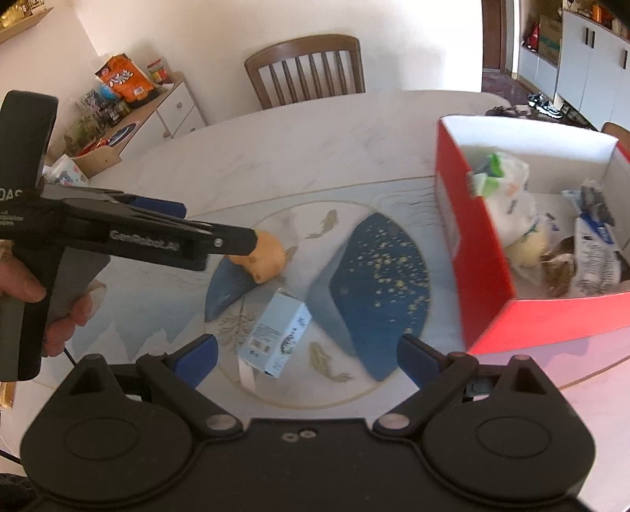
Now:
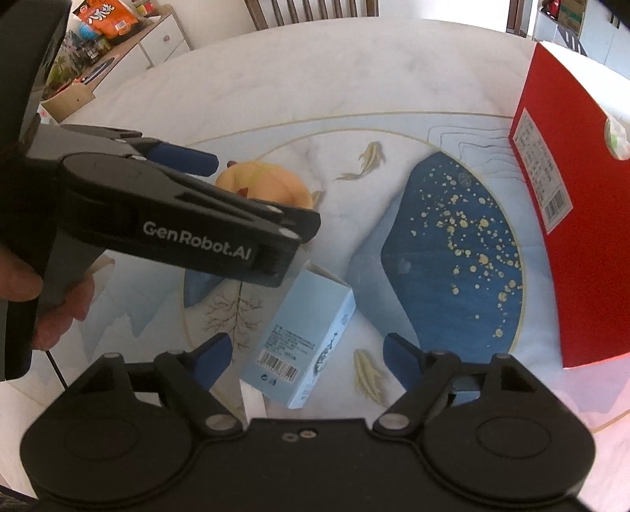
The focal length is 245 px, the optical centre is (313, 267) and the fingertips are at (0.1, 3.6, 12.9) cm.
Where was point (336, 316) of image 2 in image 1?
[294, 318]
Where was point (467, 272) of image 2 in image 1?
[386, 292]
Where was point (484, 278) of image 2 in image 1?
[399, 296]
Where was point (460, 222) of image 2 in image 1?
[385, 260]
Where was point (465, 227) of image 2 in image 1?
[388, 263]
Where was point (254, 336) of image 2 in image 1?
[248, 336]
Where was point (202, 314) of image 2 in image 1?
[216, 325]
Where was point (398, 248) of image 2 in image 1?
[340, 279]
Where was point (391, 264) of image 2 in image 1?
[335, 289]
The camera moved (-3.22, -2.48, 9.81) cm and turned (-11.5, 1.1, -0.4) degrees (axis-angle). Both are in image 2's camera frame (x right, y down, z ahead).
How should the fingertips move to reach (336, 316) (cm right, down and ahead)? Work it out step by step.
Same point in image 1: (294, 318)
Lens distortion: small
Corrected for the turn = (294, 318) rotated by (11.5, -1.1, 0.4) degrees = (290, 268)
Parallax in y = 268 − 316 = -48 px
Pixels from centre = 268 − 267 = 1 px
Depth = (focal length × move down − pixels from centre × move ahead) ÷ parallax = (245 × (-2.48) − 1 × 9.81) ÷ (-48) = (-607.6 − 9.81) ÷ (-48) = -617.41 ÷ (-48) = 12.9 cm
Right of the camera = (x − centre x) × depth ÷ focal length = (336 − 313) × 12.9 ÷ 245 = 1.2 cm
Down from the camera = (y − centre y) × depth ÷ focal length = (316 − 267) × 12.9 ÷ 245 = 2.6 cm
Offset = (right, down, depth) − fingertips = (1.2, 2.6, 12.9) − (0.1, 3.6, 12.9) = (1.1, -1.0, 0.0) cm
If I closed now, would that point be between the fingertips? yes
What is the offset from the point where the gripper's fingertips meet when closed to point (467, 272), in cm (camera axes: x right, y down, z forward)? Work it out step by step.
Same point in image 1: (386, 292)
Lens distortion: too large to triangulate
Estimated depth ≈ 13.9 cm
Right of the camera ≈ 10.2 cm
Down from the camera ≈ 0.3 cm
Offset = (right, down, depth) − fingertips = (10.2, 0.3, 13.9) − (0.1, 3.6, 12.9) = (10.1, -3.3, 1.0) cm
If I closed now, would that point be between the fingertips? no
